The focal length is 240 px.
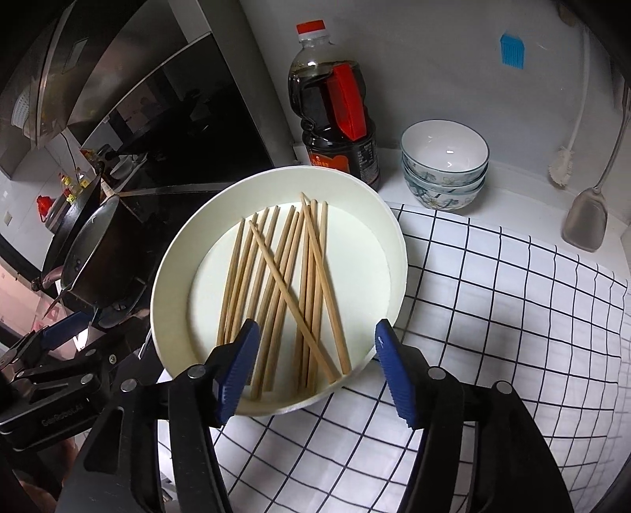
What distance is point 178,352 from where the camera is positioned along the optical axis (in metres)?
0.229

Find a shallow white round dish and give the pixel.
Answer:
[174,268]

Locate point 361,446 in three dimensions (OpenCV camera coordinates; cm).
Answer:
(4.4, 17.1, 18.7)

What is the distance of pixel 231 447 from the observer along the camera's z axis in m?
0.206

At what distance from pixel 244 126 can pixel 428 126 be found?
26.6cm

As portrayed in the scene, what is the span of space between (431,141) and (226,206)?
29.5cm

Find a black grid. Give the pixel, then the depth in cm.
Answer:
(493, 316), 21.5 cm

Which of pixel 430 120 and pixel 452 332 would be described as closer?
pixel 452 332

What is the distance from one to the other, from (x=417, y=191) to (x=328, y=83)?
16.9 cm

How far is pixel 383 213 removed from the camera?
9.03 inches

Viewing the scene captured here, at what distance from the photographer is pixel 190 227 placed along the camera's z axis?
0.298 metres

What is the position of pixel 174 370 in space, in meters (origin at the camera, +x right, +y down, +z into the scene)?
(-0.141, 0.100, 0.195)

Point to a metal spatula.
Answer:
(584, 221)

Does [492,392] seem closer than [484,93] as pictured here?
Yes

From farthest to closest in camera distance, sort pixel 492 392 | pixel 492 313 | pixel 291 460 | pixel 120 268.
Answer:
pixel 120 268 → pixel 492 313 → pixel 291 460 → pixel 492 392

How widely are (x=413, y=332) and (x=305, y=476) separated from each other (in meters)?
0.189

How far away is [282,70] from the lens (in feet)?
0.918

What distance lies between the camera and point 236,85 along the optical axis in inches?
9.69

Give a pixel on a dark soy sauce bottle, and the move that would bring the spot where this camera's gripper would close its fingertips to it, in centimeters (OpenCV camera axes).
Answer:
(335, 130), offset (2.2, -20.4, 13.2)

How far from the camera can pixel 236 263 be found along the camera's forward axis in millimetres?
306

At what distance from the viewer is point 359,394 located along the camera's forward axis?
0.709ft
